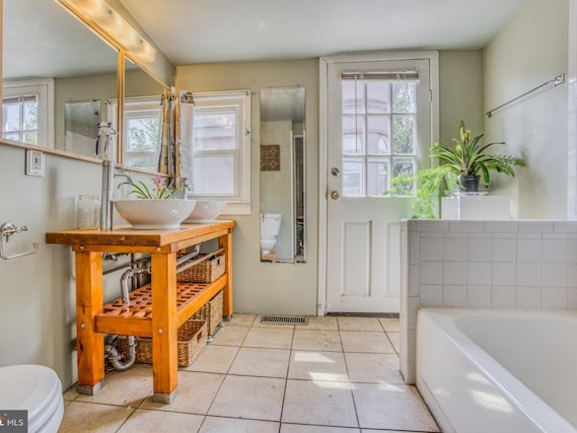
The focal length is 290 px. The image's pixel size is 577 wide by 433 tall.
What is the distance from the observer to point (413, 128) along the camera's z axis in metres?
2.26

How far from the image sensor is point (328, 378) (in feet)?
4.80

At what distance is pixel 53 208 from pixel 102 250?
0.29 metres

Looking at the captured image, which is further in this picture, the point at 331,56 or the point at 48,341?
the point at 331,56

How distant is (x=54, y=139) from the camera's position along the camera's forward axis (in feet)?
4.03

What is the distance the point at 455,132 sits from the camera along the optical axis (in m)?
2.26

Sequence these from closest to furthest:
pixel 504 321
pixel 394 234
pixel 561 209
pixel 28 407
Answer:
pixel 28 407, pixel 504 321, pixel 561 209, pixel 394 234

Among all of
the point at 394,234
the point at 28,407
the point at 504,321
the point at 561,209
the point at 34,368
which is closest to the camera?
the point at 28,407

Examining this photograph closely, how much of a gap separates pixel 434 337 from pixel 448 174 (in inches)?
51.0

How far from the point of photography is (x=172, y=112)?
2186 millimetres

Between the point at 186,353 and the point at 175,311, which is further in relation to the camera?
the point at 186,353

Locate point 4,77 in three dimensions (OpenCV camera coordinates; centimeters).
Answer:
(-103, -50, 102)

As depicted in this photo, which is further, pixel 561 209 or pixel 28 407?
pixel 561 209

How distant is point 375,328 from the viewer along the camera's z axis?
82.1 inches

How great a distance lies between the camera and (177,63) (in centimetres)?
233

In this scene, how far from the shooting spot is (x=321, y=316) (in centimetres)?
228

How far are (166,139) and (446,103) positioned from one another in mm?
2150

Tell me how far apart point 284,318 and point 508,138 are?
200 cm

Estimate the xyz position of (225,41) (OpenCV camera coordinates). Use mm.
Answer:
(-453, -1262, 2060)

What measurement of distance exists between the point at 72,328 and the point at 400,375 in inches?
63.8

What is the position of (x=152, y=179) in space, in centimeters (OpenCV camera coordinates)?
(-94, -25, 197)

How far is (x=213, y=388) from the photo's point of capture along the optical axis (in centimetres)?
136

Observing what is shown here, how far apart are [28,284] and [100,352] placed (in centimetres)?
45
